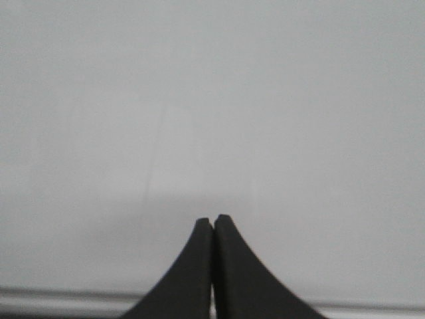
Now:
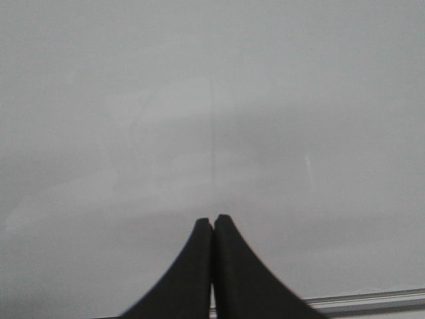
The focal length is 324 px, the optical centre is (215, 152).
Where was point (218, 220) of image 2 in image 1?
on the gripper
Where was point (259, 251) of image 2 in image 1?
[186, 225]
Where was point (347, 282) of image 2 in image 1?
hidden
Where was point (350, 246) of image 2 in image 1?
[291, 244]
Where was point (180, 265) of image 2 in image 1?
on the gripper
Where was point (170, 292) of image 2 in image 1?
on the gripper
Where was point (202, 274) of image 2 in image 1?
on the gripper
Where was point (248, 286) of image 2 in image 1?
on the gripper
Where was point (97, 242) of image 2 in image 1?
out of view
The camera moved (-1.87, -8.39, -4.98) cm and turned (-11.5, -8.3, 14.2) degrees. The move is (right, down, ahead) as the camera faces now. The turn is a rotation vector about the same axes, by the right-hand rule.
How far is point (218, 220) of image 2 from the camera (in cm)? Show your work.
In image 1: it moves with the camera, so can't triangulate
Depth by eye ~ 10.8 cm
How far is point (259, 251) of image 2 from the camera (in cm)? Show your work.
In image 1: (186, 225)
Lens distortion: small
Corrected for the turn = (186, 225) rotated by (11.5, 8.3, -14.2) degrees = (243, 158)
Parallax in y = 158 - 251 = -93 px
Pixels from centre = 158 - 152 = 6 px
Depth = (focal length * move down - pixels from centre * move ahead) / parallax = (324 * (-8.39) - 6 * (-4.98)) / (-93) = (-2718.36 - (-29.88)) / (-93) = -2688.48 / (-93) = 28.9 cm
